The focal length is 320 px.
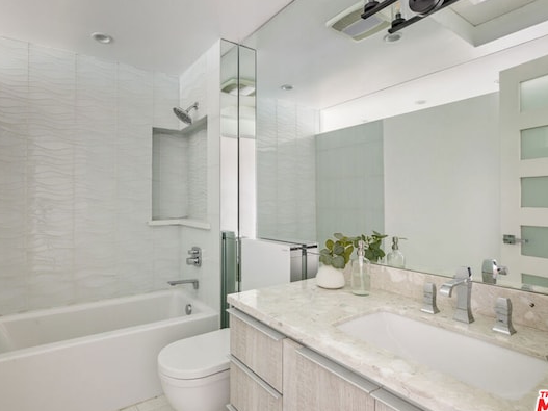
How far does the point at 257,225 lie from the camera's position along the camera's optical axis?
7.41 ft

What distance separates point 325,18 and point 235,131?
93cm

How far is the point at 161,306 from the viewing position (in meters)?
2.74

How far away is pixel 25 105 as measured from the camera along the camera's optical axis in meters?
2.23

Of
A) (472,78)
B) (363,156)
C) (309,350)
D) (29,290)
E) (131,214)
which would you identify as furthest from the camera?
(131,214)

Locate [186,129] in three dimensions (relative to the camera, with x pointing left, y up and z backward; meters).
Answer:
(0.83, 0.72, -2.93)

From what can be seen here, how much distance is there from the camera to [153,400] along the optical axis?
6.64 ft

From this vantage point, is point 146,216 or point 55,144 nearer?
point 55,144

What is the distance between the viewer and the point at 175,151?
306 centimetres

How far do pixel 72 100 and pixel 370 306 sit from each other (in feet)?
8.60

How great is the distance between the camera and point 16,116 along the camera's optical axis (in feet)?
7.21

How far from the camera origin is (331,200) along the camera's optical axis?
1.74m

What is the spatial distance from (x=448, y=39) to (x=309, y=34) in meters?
0.88

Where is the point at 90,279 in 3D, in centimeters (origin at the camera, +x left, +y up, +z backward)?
(151, -61, -250)

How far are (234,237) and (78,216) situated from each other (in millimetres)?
1305

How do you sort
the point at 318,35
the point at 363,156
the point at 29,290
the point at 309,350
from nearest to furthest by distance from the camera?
the point at 309,350
the point at 363,156
the point at 318,35
the point at 29,290

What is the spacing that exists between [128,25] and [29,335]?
7.49 ft

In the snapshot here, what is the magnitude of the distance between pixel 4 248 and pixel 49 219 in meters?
0.34

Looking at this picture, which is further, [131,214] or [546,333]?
[131,214]

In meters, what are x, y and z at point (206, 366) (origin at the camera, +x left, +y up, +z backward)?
(0.34, -0.81, -1.57)

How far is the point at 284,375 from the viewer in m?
1.09

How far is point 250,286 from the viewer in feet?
7.26

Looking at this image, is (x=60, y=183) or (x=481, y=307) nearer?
(x=481, y=307)
